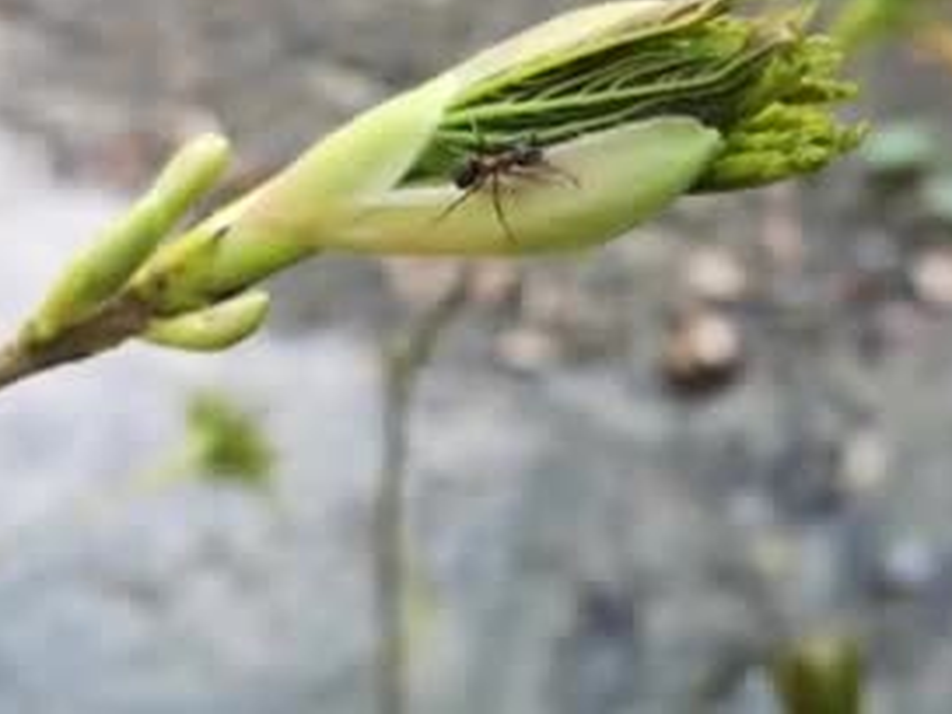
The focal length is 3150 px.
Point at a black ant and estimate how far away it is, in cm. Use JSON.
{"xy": [498, 169], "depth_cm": 16.9}
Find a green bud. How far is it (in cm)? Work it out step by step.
Pixel: (544, 141)
Opposite edges: (131, 281), (838, 50)
Span in pixels = √((838 − 131)² + (281 − 50)²) = 744 px
Physical span ≈ 3.9 cm
Depth = focal length × physical span / span in pixels = 3150 × 3.9 / 744 = 16.5 cm
